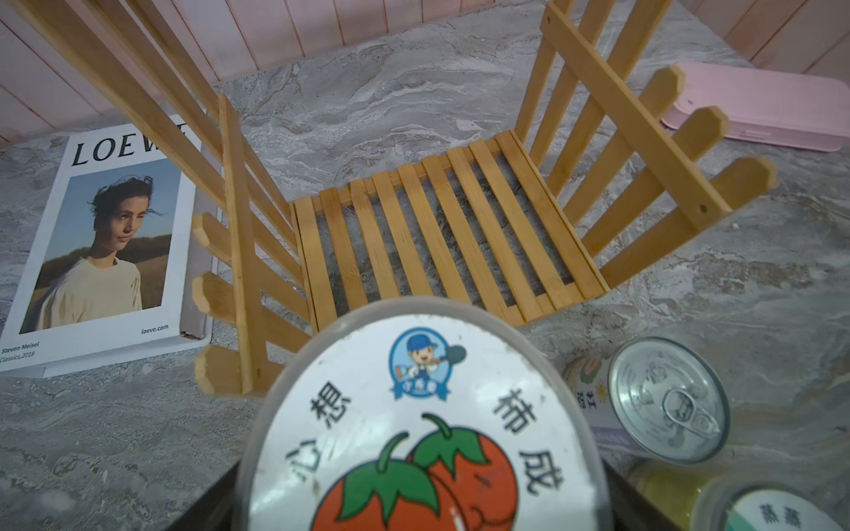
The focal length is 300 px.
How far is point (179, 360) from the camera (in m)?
0.297
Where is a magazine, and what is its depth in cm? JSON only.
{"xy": [102, 306], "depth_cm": 27.7}
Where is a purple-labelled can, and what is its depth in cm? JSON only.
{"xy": [651, 397], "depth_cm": 19.8}
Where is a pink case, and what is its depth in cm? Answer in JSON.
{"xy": [768, 113], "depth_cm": 34.6}
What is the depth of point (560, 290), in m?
0.285
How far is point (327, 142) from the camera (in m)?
0.390
